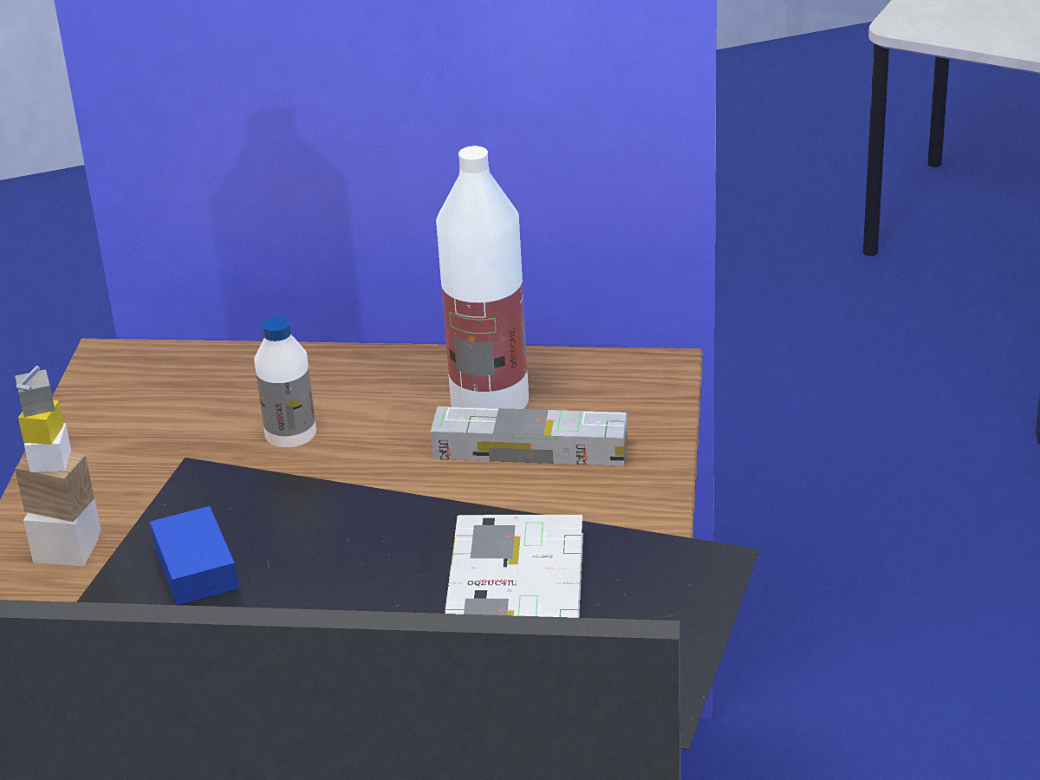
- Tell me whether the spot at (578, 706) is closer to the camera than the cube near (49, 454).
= yes
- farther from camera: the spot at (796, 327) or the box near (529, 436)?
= spot at (796, 327)
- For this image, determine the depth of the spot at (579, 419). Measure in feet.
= 7
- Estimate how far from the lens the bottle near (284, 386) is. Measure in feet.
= 7
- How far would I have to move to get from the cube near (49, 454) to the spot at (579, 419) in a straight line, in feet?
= 2
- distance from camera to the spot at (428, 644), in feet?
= 5
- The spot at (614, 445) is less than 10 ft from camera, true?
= yes
